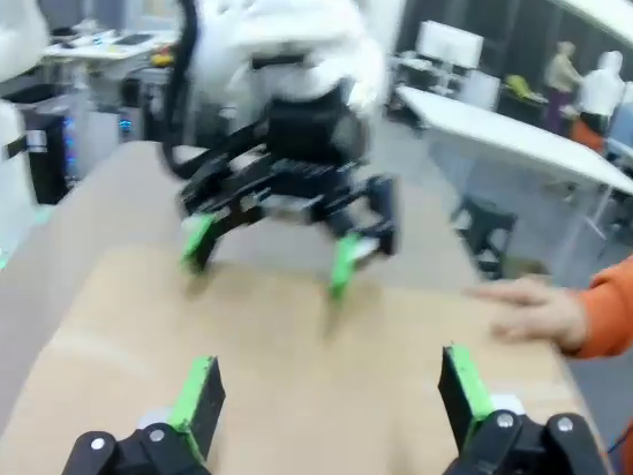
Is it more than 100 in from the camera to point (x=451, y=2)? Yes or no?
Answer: yes
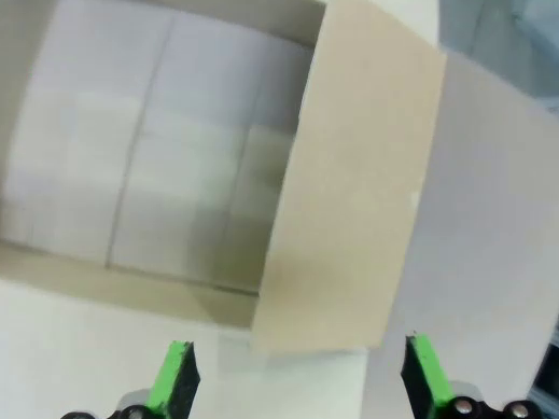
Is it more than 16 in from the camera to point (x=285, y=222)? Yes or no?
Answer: no
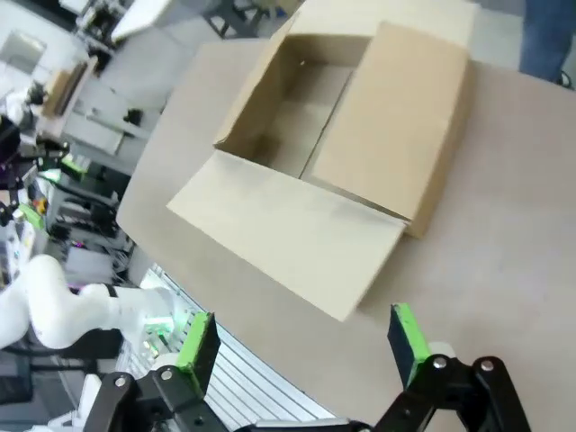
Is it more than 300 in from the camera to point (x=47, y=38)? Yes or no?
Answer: no
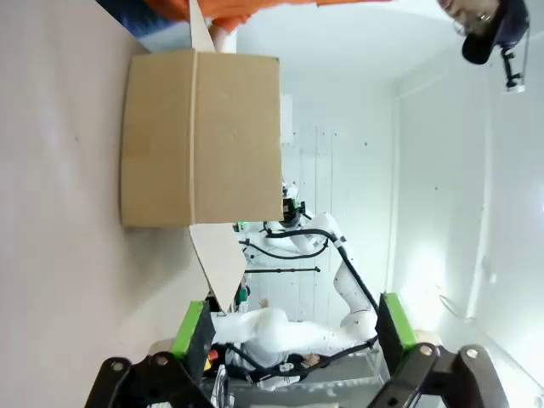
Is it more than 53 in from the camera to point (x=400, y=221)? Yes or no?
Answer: yes
